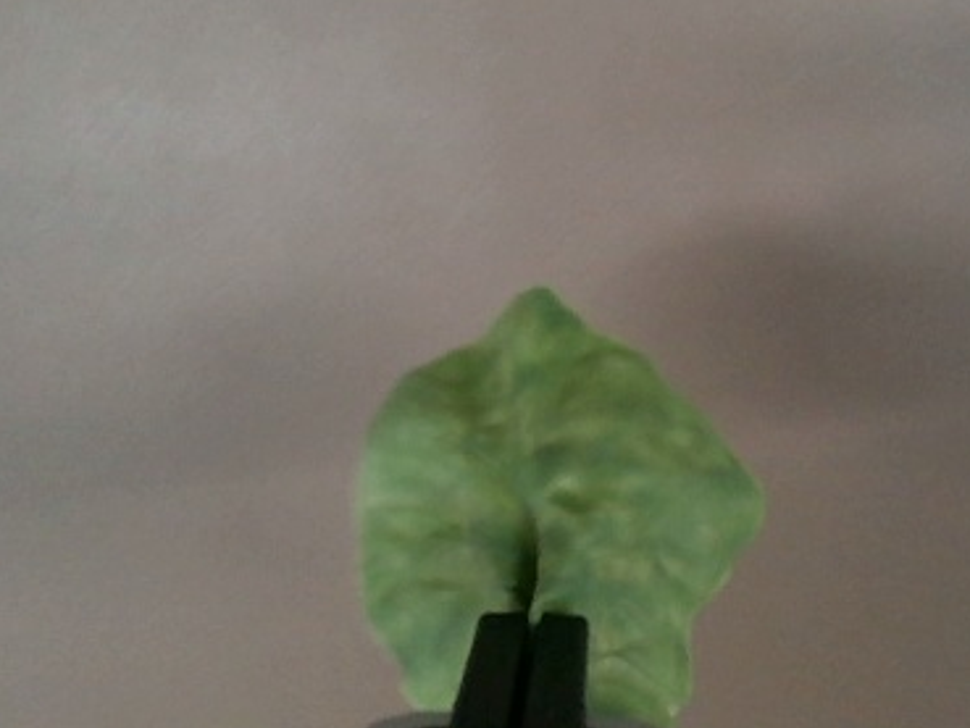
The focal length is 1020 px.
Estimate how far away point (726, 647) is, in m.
0.402
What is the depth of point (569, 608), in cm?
16.5
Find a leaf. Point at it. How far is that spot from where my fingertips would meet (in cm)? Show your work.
Where the fingertips would meet: pixel (530, 703), depth ≈ 16.4 cm
Leaf: pixel (555, 521), depth ≈ 17.6 cm
Ahead = object depth - fingertip depth = 17.6 - 16.4 = 1.2 cm
Right of the fingertips ≈ 0.4 cm
Down from the fingertips ≈ -2.7 cm
Total distance = sqrt(ahead^2 + right^2 + down^2) = sqrt(1.2^2 + 0.4^2 + (-2.7)^2) = 3.0 cm
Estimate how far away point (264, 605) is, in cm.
39.8
